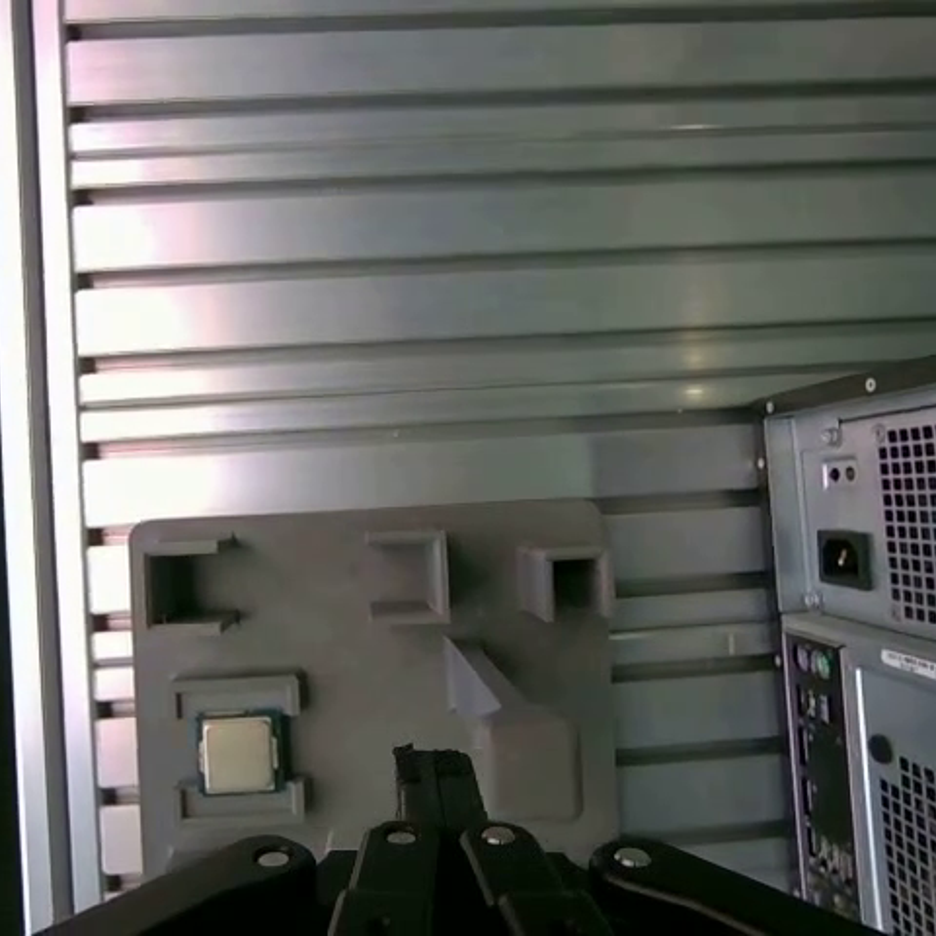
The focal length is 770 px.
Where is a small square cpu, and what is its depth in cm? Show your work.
Position in the image: (240, 741)
Opposite edges: (199, 753), (281, 753)
Apparent span = 281 - 199 = 82 px
Real span ~ 3.6 cm
Distance from the camera = focal length * real span / apparent span = 770 * 3.6 / 82 = 33.8 cm
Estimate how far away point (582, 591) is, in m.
0.345
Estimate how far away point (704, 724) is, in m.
0.365
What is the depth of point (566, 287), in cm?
36.9
